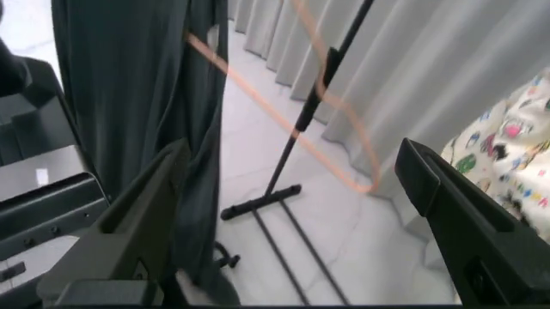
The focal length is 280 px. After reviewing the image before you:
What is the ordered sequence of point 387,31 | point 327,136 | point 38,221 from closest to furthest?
point 38,221 < point 387,31 < point 327,136

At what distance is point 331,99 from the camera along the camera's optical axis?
5.298 ft

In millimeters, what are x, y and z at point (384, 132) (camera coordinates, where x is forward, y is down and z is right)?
(1375, -103, 555)

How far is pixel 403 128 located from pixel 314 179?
0.494 m

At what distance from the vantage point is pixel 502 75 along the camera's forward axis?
0.944 metres

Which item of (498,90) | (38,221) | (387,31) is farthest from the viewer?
(387,31)

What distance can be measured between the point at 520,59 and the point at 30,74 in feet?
4.225

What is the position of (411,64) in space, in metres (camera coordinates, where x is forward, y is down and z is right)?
(1.207, -0.389, 0.606)

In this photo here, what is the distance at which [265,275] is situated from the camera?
1.037m

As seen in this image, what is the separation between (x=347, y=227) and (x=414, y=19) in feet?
3.114

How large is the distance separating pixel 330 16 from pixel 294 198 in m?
0.962

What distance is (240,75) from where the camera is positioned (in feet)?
5.936

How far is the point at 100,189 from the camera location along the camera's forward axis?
0.356 m

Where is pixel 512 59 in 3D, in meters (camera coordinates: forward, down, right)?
(0.908, -0.311, 0.798)

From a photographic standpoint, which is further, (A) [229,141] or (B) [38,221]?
(A) [229,141]

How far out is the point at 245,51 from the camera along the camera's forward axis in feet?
6.594

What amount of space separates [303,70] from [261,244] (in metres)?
1.060

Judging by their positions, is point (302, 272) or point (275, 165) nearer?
point (302, 272)

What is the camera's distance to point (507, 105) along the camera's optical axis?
0.572m

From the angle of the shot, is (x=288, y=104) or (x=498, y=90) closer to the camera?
(x=498, y=90)

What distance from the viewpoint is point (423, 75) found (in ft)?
3.792

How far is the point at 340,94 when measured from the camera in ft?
5.114

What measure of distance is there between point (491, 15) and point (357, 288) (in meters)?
1.113
